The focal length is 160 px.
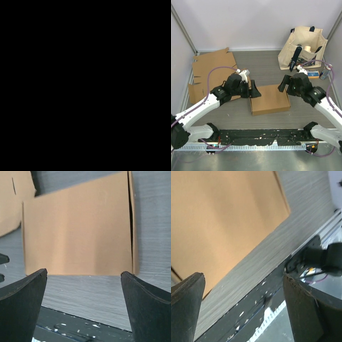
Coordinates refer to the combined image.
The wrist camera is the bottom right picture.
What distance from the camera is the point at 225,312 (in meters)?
0.344

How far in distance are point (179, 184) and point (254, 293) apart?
0.281 m

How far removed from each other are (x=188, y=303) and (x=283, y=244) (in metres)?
0.378

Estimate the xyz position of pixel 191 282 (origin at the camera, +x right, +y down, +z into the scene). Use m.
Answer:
(-0.047, 0.019, 0.113)

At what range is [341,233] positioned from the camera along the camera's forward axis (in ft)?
2.337

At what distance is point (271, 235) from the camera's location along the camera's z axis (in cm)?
41.9

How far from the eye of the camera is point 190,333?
10.7 cm

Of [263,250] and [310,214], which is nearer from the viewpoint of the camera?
[263,250]

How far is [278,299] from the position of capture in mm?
461

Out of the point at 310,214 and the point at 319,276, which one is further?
the point at 319,276

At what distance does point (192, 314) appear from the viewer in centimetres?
11.1

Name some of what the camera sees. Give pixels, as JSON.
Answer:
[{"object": "box", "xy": [206, 218]}]

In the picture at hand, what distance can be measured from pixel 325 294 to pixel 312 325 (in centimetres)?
2.0

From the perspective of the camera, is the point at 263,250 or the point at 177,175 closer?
the point at 177,175

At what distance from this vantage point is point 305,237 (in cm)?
52.8

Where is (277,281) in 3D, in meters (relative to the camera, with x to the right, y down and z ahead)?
(0.058, 0.070, 0.453)

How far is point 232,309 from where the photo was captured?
357 millimetres

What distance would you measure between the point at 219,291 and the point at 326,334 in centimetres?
28.2
